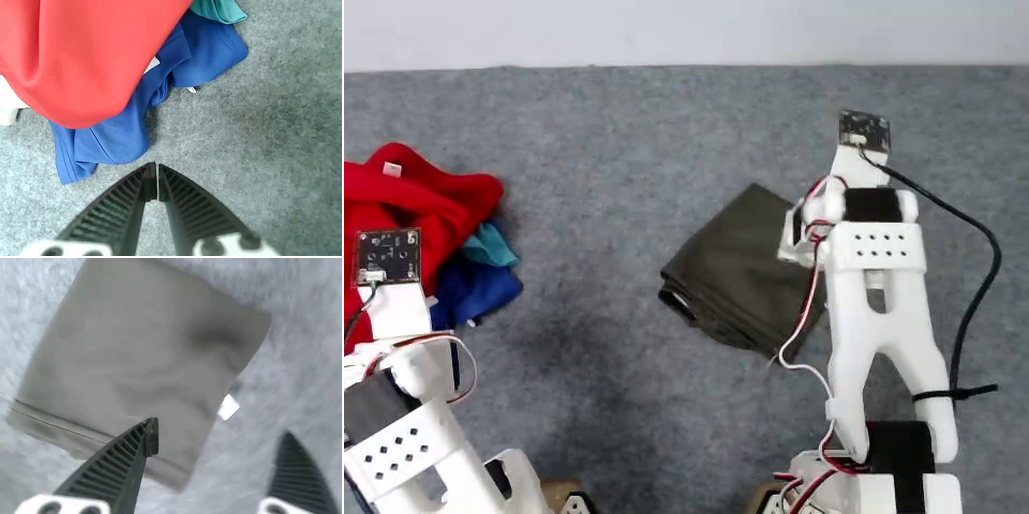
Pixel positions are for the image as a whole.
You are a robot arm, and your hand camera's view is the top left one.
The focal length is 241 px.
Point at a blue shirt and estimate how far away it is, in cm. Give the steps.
Position in the image: (117, 133)
Opposite edges: (56, 169), (233, 28)
Size in pixels = √((233 − 56)² + (169 − 28)²) = 226 px
Physical size ≈ 21.8 cm
Distance from the camera = focal length × physical size / size in pixels = 241 × 21.8 / 226 = 23.2 cm
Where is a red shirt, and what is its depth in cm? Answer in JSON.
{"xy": [81, 54], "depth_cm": 11.8}
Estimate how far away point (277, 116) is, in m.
0.218
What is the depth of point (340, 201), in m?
0.206
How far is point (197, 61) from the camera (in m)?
0.203
